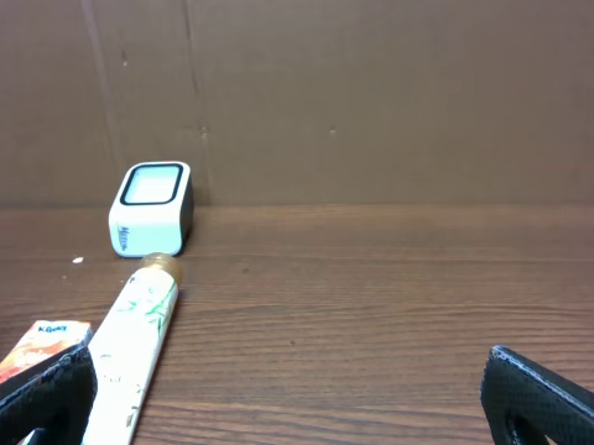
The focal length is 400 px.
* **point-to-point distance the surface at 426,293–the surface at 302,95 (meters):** 0.323
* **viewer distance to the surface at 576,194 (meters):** 0.613
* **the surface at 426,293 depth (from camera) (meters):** 0.423
